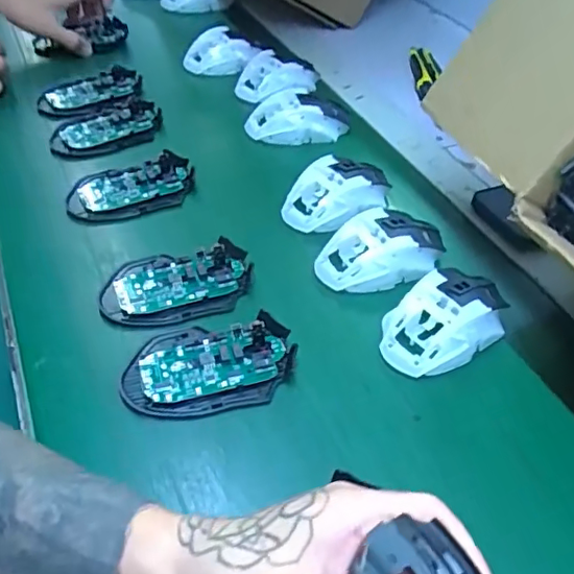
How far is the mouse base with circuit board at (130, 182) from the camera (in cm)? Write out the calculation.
Edges: (67, 212), (194, 169)
Actual size ≈ 12.5 cm
Apparent size = √((194 - 67)² + (212 - 169)²) = 134 px
Focal length ≈ 580 px
Distance = focal length × actual size / apparent size = 580 × 12.5 / 134 = 54.1 cm
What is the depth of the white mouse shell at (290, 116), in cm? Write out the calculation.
Edges: (244, 125), (349, 126)
Actual size ≈ 11.6 cm
Apparent size = √((349 - 244)² + (126 - 125)²) = 105 px
Distance = focal length × actual size / apparent size = 580 × 11.6 / 105 = 64.1 cm
